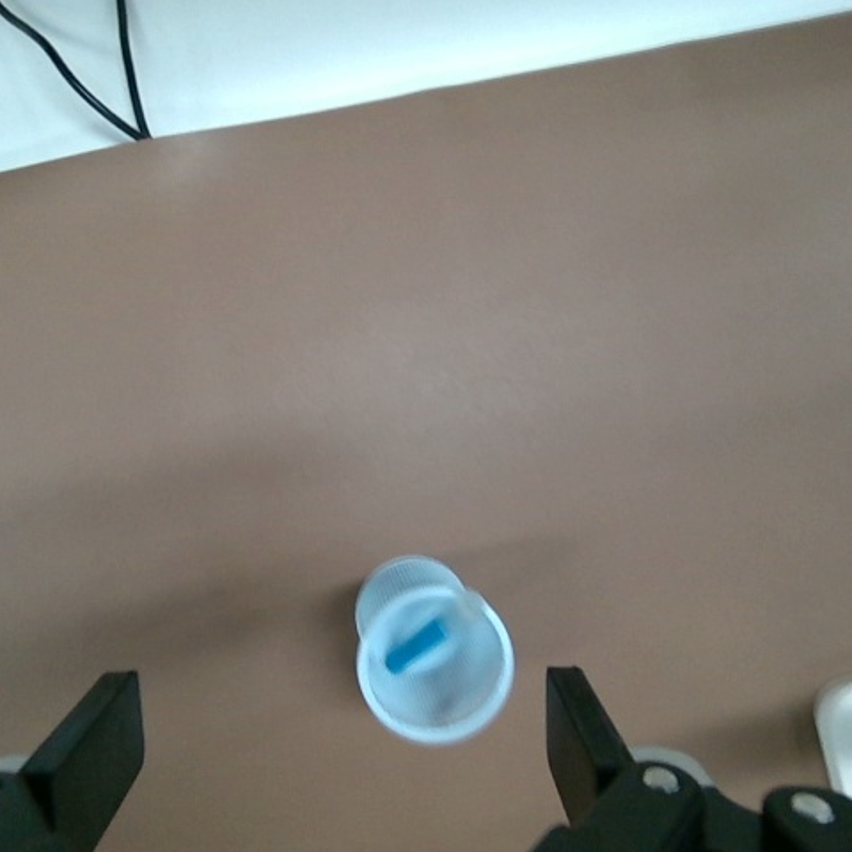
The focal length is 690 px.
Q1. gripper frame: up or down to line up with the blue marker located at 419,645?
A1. down

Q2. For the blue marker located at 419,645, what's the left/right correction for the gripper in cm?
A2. right: 3 cm

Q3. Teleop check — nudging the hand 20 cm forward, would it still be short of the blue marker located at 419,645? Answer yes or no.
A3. yes

